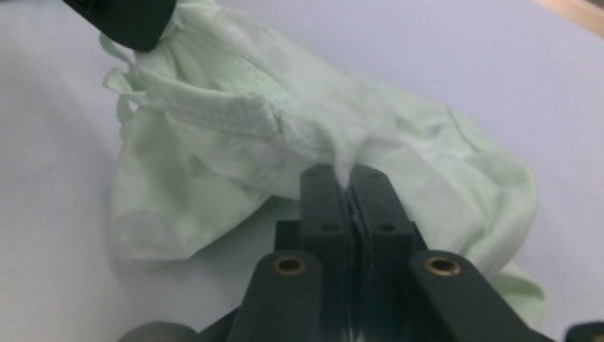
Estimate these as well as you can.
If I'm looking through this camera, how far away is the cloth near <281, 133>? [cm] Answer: around 11.4 centimetres
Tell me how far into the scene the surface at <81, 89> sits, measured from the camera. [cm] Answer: around 23.0 centimetres
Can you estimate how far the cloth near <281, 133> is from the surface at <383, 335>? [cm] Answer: around 5.8 centimetres
